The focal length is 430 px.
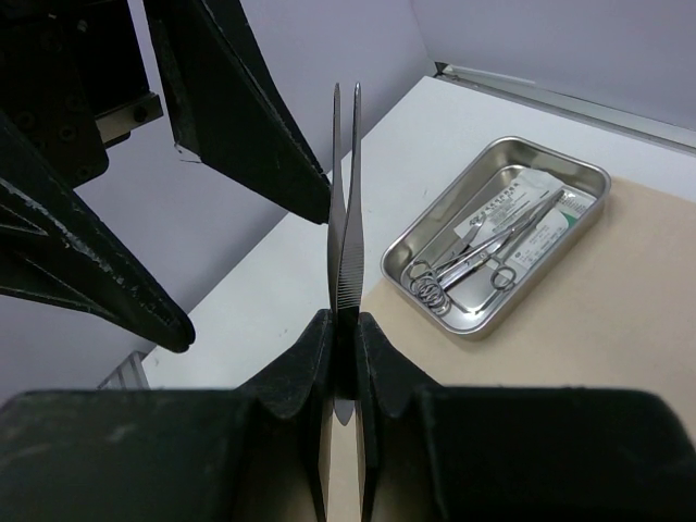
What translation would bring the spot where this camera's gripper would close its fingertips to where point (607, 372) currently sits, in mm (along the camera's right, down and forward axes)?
(244, 85, 241)

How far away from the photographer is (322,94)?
69.4 cm

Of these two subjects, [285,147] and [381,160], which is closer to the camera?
[285,147]

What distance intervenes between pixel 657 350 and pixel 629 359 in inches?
0.95

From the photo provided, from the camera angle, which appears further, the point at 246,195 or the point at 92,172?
the point at 246,195

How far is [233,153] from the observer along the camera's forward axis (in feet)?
0.469

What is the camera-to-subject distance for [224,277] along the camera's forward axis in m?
0.735

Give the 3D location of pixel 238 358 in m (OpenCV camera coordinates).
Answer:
(-0.156, 0.143, 0.621)

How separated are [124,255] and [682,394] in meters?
0.440

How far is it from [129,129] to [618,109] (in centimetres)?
61.7

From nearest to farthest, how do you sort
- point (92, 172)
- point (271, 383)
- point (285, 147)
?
point (271, 383)
point (285, 147)
point (92, 172)

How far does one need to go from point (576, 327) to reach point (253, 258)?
0.493m

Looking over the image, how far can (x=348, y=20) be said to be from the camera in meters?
0.654

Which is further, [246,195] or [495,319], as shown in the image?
[246,195]

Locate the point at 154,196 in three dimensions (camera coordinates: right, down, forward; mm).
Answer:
(-280, -93, 626)

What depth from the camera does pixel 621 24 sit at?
471 mm

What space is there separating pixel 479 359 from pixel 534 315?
0.074m

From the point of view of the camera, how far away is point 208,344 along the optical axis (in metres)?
0.668

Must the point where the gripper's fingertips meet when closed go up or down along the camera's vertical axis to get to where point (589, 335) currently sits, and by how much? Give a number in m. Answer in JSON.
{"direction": "down", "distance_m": 0.055}

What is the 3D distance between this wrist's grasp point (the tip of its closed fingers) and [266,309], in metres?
0.513

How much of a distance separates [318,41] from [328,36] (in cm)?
2.1

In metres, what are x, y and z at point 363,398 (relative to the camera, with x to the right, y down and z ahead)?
(0.003, 0.024, 0.073)

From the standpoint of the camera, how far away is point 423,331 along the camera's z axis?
0.501 metres

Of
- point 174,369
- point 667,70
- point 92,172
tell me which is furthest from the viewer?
point 174,369

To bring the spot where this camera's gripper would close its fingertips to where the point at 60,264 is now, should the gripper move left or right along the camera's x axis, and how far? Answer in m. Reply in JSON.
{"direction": "left", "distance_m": 0.064}

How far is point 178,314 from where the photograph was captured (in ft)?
0.332

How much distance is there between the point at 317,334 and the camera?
0.379 ft
